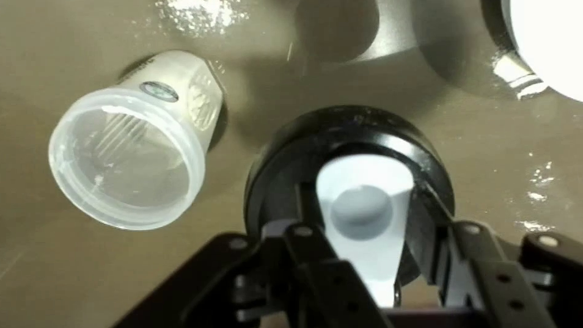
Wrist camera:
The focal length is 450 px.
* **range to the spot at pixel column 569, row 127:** 14.8 inches
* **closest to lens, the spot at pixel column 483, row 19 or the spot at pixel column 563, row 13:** the spot at pixel column 563, row 13
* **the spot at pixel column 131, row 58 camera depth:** 14.6 inches
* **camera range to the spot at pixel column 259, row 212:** 7.6 inches
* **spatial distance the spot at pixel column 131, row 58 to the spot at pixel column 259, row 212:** 9.5 inches
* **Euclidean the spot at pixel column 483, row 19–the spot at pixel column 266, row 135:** 7.6 inches
